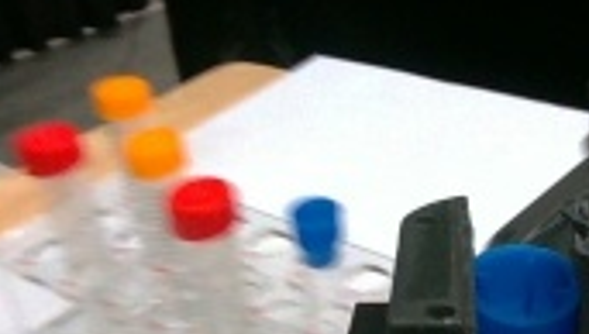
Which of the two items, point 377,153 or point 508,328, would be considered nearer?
point 508,328

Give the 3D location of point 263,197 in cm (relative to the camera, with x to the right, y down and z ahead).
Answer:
(-1.7, 2.0, 47.5)

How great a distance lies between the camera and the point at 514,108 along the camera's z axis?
1.799ft

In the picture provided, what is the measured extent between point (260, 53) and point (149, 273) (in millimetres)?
1357

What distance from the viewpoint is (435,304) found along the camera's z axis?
7.3cm

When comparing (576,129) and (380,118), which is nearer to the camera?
(576,129)

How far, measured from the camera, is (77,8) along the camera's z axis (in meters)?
2.560

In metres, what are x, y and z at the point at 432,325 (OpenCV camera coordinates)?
(0.013, 0.015, 0.070)

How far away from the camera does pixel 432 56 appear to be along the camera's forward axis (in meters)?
1.219

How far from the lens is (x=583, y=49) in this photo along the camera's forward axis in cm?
97.1

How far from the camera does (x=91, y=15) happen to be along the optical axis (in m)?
2.603

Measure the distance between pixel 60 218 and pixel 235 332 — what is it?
0.263 ft

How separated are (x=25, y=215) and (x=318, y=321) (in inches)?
12.52

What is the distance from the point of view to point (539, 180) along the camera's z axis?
1.504 feet

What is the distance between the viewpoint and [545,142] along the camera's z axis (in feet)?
1.633

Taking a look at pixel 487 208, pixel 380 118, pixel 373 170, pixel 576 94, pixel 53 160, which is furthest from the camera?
pixel 576 94

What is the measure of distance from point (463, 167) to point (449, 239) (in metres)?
0.407
